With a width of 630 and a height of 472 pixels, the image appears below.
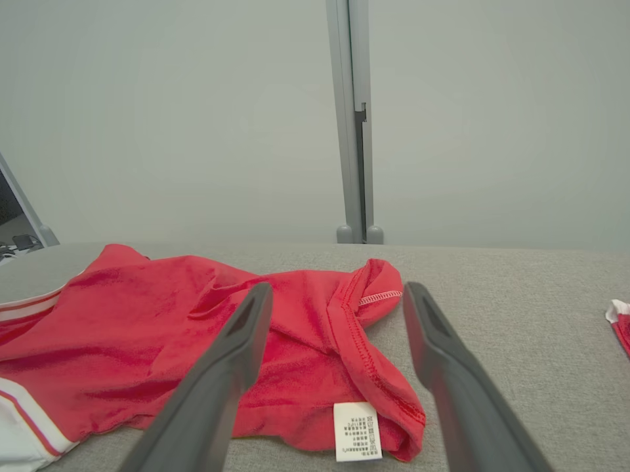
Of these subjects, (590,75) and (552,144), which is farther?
(552,144)

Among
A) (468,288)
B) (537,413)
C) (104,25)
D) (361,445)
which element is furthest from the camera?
(104,25)

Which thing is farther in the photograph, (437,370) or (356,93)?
(356,93)

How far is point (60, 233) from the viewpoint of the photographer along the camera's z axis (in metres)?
1.061

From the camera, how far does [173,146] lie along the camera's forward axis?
2.635 ft

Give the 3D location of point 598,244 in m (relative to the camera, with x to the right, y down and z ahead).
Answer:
(0.585, 0.015, 0.629)

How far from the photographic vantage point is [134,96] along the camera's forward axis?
2.525ft

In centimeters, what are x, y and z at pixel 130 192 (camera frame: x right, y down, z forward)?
(-49.9, -11.7, 90.5)

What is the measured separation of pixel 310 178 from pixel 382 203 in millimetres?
173

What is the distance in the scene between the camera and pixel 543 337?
0.827 ft

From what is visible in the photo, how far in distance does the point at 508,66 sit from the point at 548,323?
479 millimetres

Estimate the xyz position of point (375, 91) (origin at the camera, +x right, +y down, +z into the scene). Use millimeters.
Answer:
(115, -274, 630)

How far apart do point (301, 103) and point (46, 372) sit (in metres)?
0.599

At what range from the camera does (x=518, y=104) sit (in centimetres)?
56.8

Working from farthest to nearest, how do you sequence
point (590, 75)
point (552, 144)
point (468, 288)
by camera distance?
1. point (552, 144)
2. point (590, 75)
3. point (468, 288)

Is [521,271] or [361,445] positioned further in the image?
[521,271]

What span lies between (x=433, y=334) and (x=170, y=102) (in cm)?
82.4

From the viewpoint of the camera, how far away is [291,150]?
0.731 m

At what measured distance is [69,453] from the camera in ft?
0.704

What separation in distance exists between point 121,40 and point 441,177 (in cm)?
72.9

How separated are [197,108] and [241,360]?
0.770 meters

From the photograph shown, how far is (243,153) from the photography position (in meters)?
0.764

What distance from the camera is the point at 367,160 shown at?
0.697 m
